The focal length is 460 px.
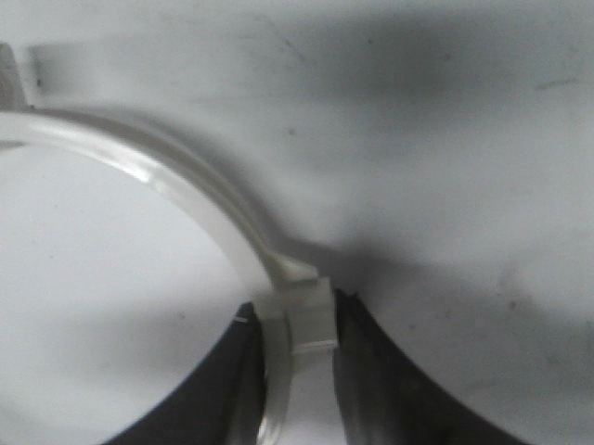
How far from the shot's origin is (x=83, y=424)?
144mm

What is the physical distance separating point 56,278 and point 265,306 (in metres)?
0.070

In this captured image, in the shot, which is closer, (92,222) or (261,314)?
(261,314)

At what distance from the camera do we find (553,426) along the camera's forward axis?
0.134 metres

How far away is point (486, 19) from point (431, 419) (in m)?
0.094

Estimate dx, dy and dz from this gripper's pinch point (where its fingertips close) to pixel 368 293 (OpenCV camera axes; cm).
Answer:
(1.8, -0.9, 1.3)

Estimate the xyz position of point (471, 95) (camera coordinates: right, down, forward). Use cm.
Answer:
(4.5, -2.9, 11.7)

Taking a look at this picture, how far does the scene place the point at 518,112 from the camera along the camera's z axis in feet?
0.384

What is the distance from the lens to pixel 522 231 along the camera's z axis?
0.404 ft

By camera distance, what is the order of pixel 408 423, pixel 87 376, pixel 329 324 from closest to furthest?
pixel 408 423, pixel 329 324, pixel 87 376

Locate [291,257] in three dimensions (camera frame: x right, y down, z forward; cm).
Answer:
(-0.1, 1.3, 12.9)

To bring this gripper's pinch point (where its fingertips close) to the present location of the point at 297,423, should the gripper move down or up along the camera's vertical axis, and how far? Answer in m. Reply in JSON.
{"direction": "down", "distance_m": 0.032}

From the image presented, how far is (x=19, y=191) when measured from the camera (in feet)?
0.427

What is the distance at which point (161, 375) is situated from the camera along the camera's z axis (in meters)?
0.139

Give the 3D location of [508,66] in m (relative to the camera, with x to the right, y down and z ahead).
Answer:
(0.053, -0.036, 0.115)

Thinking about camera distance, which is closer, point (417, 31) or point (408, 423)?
point (408, 423)

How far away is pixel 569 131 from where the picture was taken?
0.117 metres

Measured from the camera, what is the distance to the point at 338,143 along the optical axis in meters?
0.122

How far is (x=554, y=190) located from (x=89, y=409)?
14.9 centimetres

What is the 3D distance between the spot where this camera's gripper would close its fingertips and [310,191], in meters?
0.038

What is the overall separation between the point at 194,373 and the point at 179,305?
56mm

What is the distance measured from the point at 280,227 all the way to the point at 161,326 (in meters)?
0.047

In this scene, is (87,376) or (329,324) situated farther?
(87,376)

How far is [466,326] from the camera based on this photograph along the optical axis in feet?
0.426

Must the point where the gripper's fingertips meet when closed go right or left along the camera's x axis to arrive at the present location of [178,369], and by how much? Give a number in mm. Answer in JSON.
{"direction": "left", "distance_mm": 38}

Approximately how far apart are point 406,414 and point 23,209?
0.117 metres

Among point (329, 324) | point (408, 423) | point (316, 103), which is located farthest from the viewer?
point (316, 103)
